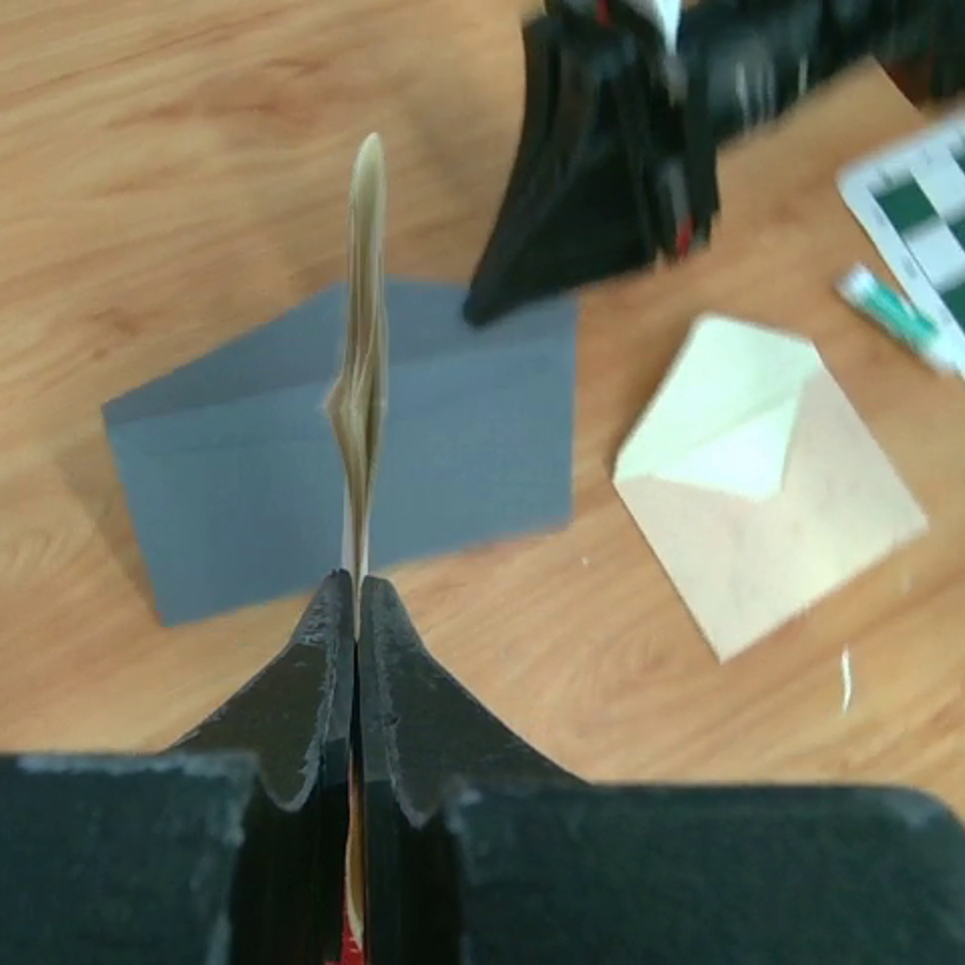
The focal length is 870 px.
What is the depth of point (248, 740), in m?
0.08
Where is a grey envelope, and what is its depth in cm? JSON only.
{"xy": [216, 433], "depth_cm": 37.3}
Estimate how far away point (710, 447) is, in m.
0.49
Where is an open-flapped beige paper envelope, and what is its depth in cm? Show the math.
Location: (760, 491)
Opposite edges: (676, 365), (827, 593)
Size in pixels = √((827 − 676)² + (593 − 365)²) = 273 px
Physical size ≈ 15.4 cm
Distance = focal length × physical size / size in pixels = 870 × 15.4 / 273 = 49.1 cm
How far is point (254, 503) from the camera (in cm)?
39.6
